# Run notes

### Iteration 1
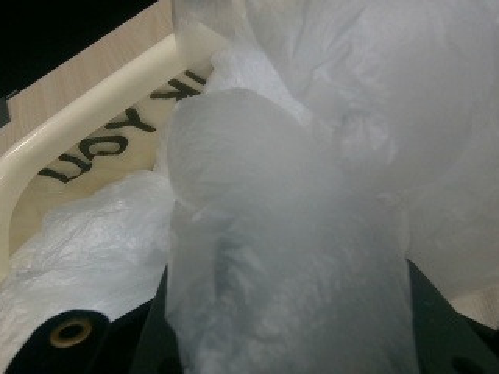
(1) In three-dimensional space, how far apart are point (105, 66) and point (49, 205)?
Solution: ~27.1 centimetres
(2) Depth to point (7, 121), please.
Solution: ~36.4 centimetres
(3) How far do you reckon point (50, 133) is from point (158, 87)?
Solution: ~3.9 centimetres

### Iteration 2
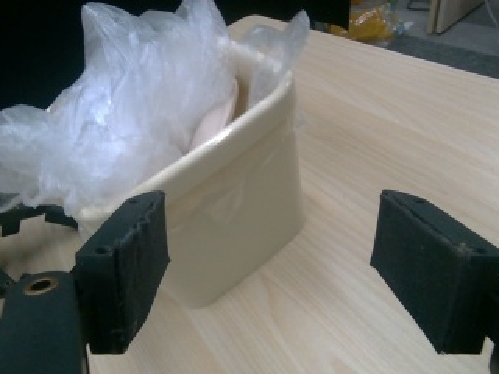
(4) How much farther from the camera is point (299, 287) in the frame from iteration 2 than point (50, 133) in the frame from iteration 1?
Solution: 16.5 centimetres
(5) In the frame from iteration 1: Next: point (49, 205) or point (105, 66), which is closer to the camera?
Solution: point (49, 205)
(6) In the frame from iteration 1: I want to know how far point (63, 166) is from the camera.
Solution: ~12.3 centimetres
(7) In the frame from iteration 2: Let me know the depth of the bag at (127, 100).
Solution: ~22.7 centimetres
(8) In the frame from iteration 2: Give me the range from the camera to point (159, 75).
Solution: ~23.8 centimetres
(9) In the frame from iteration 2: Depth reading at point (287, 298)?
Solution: ~27.3 centimetres
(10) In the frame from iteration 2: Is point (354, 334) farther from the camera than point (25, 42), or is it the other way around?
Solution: point (25, 42)
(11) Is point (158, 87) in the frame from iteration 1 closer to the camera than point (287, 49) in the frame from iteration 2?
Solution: yep
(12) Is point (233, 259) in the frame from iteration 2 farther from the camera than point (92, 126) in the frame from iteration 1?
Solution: yep
